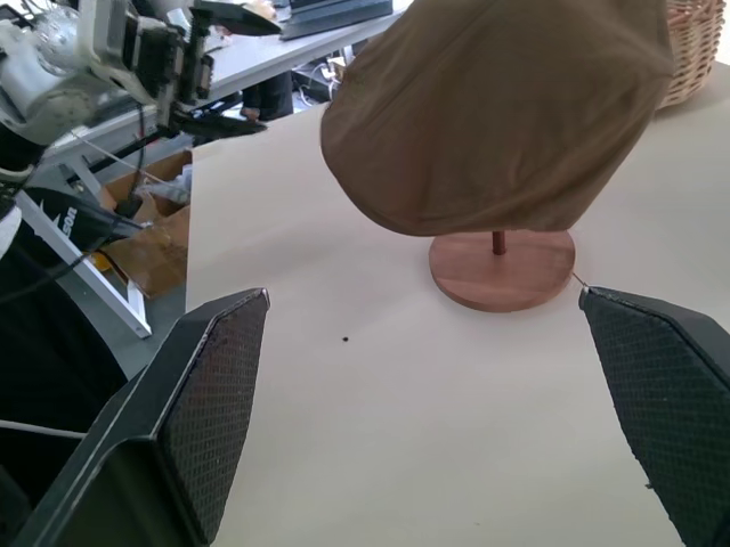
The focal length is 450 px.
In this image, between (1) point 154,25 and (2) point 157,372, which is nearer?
(2) point 157,372

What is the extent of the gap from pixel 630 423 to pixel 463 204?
24.0 cm

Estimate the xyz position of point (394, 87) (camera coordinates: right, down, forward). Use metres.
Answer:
(0.023, -0.123, 0.297)

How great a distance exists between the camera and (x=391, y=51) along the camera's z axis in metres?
0.303

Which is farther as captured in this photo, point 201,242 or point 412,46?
point 201,242

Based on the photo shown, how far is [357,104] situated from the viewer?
0.327 meters

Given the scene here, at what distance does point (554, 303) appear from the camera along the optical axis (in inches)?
15.76

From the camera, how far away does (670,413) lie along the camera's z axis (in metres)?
0.073

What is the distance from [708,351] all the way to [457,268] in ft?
1.247

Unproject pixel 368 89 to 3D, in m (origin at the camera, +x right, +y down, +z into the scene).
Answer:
(0.007, -0.130, 0.318)

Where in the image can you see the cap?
(503, 113)

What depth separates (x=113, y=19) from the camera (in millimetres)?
333

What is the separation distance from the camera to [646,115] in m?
0.269

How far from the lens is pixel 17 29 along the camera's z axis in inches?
14.11

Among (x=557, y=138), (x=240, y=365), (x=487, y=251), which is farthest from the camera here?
(x=487, y=251)

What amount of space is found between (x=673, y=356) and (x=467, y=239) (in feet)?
1.326

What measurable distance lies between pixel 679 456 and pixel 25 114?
1.519 feet

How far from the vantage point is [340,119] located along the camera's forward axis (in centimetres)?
33.9
